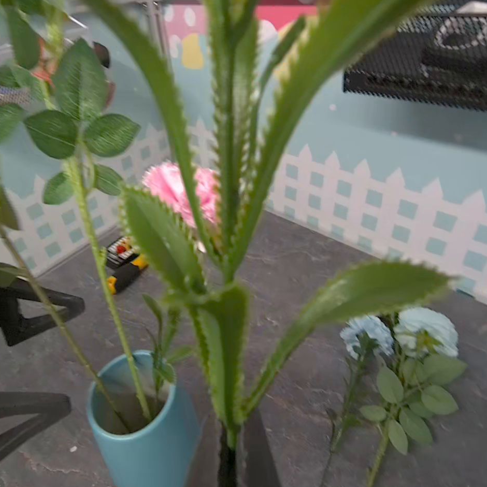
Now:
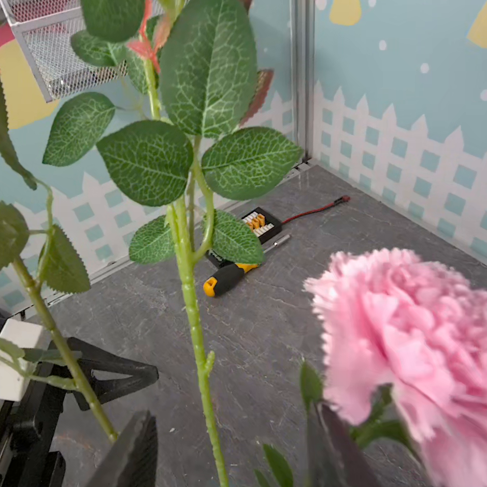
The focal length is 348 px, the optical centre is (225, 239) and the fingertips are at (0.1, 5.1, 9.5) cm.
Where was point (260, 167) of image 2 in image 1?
[118, 137]
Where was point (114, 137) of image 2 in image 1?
[31, 117]
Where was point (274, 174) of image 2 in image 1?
[126, 141]
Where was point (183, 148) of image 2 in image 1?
[71, 127]
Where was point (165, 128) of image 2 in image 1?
[59, 115]
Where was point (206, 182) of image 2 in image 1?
[87, 148]
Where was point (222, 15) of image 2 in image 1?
[84, 57]
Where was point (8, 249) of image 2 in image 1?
out of view
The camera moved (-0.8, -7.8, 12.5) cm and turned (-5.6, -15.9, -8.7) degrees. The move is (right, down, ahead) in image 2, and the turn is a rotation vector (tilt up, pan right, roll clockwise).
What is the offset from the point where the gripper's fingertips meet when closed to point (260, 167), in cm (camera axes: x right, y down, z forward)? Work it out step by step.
Same point in image 1: (118, 137)
Lens distortion: small, but non-square pixels can throw off triangulation
Depth by eye: about 14.3 cm
Right of the camera: about 1.5 cm
Down from the camera: about -2.8 cm
From the fingertips = (right, down, depth) - fingertips = (1.5, -2.8, 14.3) - (0.1, 5.1, 9.5) = (1.4, -7.9, 4.8) cm
Is that point where the fingertips would close? no
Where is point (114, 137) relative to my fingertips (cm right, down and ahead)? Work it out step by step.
Same point in image 1: (31, 117)
Lens distortion: small, but non-square pixels can throw off triangulation
Depth by eye: about 13.2 cm
Right of the camera: about -4.2 cm
Down from the camera: about -3.6 cm
From the fingertips = (right, down, depth) - fingertips = (-4.2, -3.6, 13.2) - (0.1, 5.1, 9.5) = (-4.3, -8.7, 3.7) cm
Is that point where the fingertips would close? no
